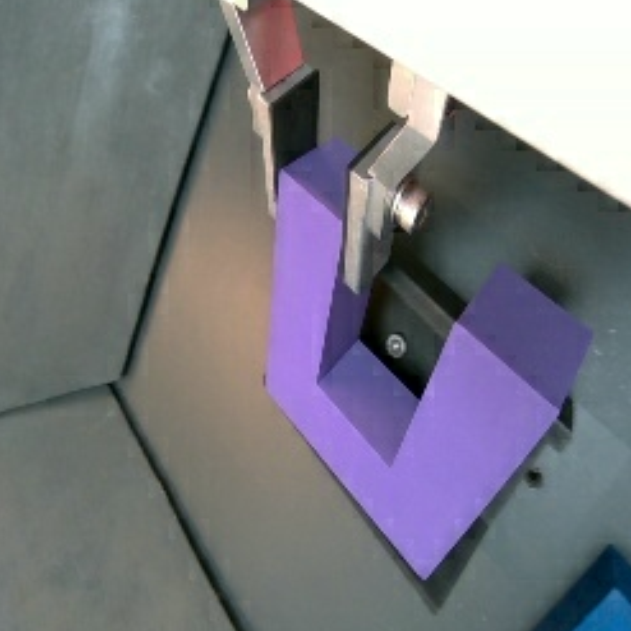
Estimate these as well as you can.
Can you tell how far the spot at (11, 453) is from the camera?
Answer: ~0.342 m.
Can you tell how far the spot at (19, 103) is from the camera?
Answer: ~0.276 m.
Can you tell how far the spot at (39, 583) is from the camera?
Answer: ~0.297 m.
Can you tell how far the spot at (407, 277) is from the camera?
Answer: ~0.165 m.
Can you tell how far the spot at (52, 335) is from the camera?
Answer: ~0.334 m.
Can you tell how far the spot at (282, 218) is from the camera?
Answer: ~0.148 m.
